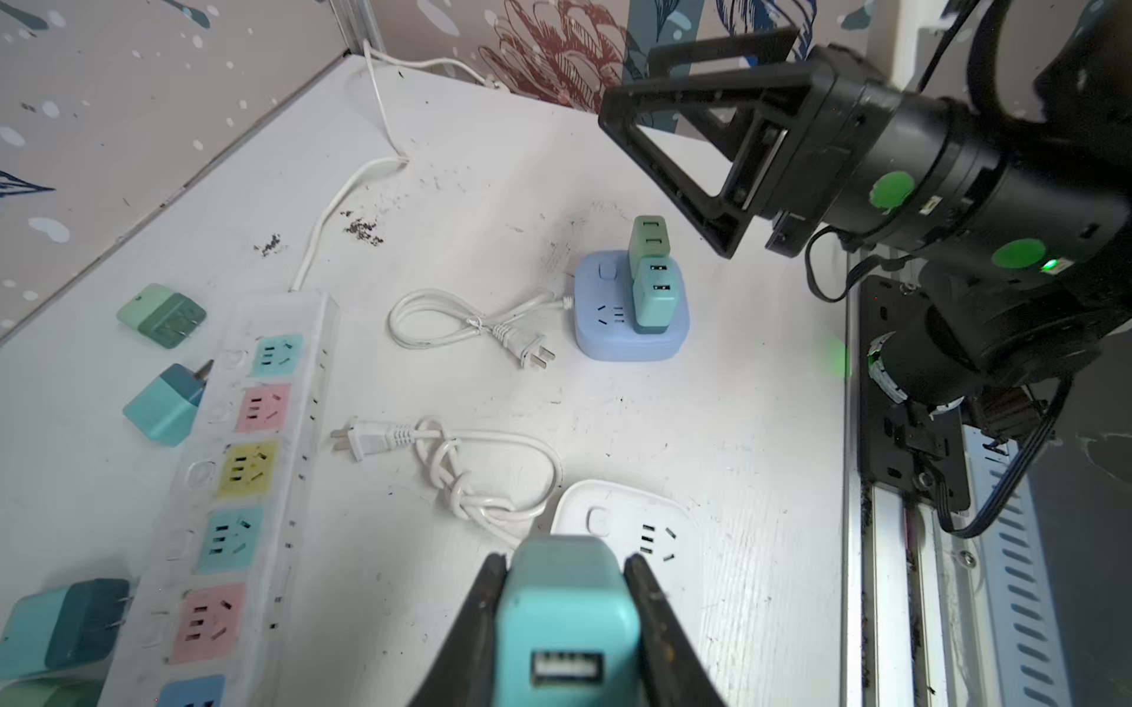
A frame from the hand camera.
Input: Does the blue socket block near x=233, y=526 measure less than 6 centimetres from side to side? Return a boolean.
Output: True
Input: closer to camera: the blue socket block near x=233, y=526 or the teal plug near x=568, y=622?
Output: The teal plug.
